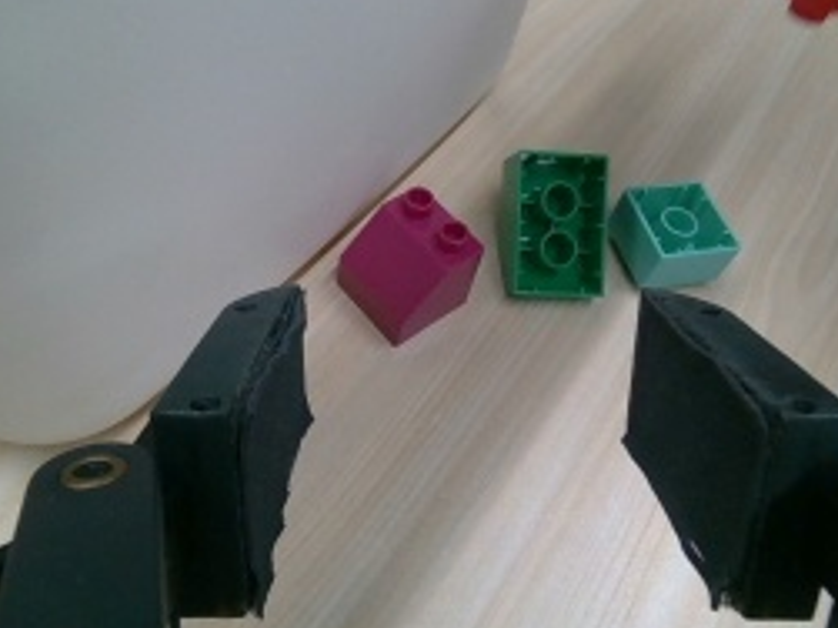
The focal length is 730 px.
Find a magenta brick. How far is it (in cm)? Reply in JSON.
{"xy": [415, 265], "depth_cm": 22.0}
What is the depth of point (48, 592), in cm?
5.6
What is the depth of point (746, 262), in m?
0.275
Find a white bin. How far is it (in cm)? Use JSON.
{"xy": [88, 128], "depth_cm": 11.9}
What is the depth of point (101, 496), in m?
0.068
